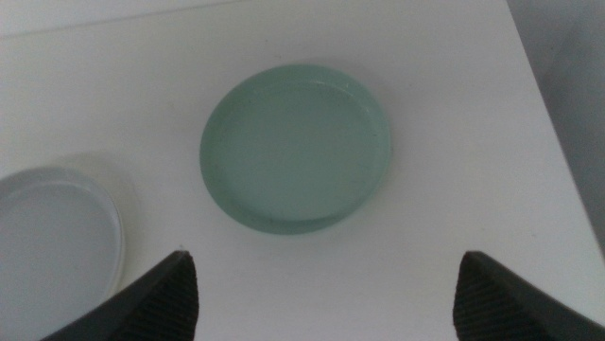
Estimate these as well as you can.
<question>What would you say the width of the mint green bowl at column 295, row 151 is?
[A] 12.7cm
[B] 18.5cm</question>
<answer>B</answer>
